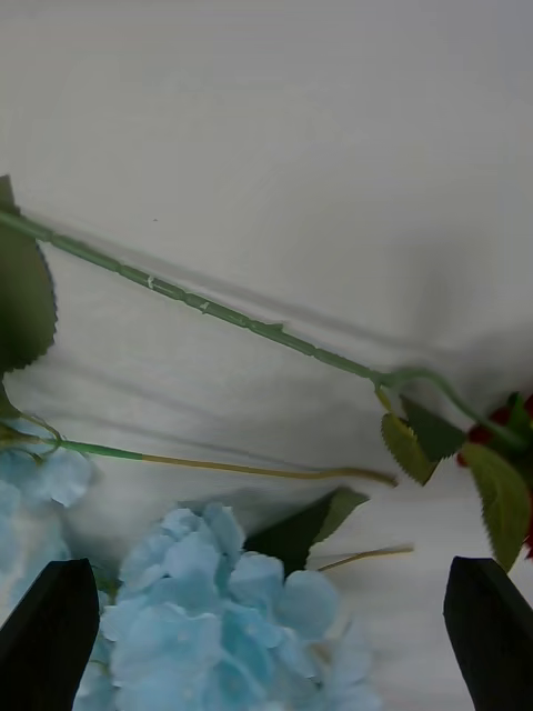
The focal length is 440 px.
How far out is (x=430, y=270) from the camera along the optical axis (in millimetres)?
200

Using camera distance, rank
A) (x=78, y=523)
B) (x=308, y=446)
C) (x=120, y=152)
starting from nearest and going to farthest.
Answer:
1. (x=120, y=152)
2. (x=308, y=446)
3. (x=78, y=523)

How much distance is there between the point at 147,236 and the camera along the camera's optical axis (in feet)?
0.634

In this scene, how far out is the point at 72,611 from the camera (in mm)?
90

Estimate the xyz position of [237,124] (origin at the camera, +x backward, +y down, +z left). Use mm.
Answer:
(-169, -91, 9)

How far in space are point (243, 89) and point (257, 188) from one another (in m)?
0.036

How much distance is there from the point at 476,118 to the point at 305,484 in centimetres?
21.3

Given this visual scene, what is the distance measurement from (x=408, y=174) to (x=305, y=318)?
77mm

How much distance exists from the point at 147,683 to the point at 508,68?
0.320m

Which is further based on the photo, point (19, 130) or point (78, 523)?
point (78, 523)

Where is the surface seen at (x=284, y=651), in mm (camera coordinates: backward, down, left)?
(-216, 147, -12)

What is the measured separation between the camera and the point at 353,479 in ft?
0.900

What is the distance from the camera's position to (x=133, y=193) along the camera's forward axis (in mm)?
184

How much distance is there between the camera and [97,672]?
28.8 cm

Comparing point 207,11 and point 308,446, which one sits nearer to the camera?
point 207,11

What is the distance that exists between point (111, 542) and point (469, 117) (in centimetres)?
33.0

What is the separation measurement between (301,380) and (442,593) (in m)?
0.239

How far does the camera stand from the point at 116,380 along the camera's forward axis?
236mm

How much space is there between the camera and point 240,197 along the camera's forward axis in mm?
184

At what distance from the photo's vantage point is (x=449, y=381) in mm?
233

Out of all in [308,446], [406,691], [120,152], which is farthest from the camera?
[406,691]

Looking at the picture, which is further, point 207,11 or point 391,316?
point 391,316

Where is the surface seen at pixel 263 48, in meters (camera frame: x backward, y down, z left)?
(-0.156, -0.111, -0.001)
